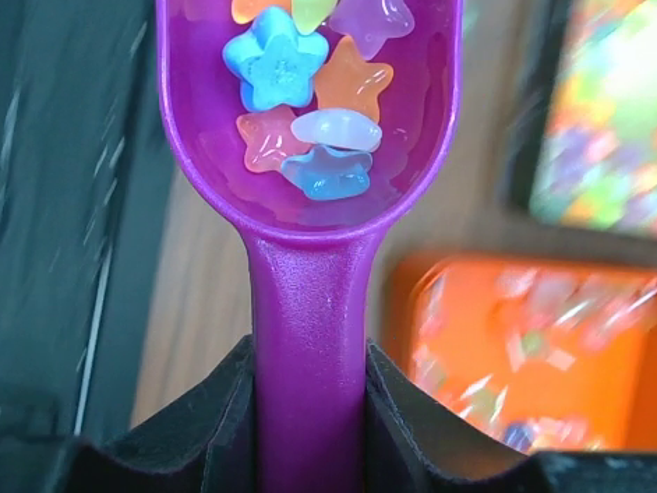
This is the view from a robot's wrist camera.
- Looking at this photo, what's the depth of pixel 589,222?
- Maybe 35.4 cm.
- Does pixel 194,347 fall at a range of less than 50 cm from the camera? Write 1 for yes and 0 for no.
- 1
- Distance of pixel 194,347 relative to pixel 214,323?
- Close to 2.0 cm.
